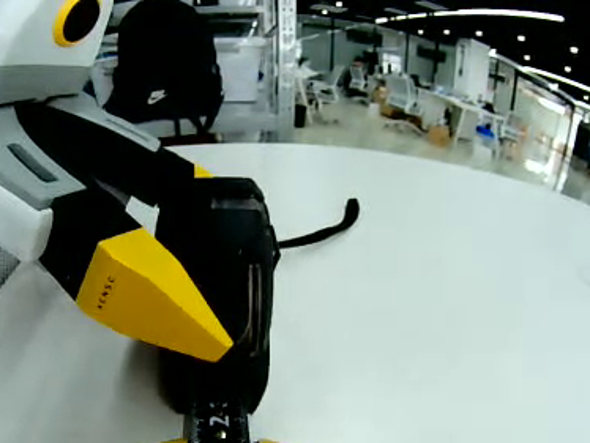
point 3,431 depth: 8.4 cm
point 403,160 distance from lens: 52.0 cm
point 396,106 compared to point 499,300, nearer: Point 499,300
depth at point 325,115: 405.1 cm
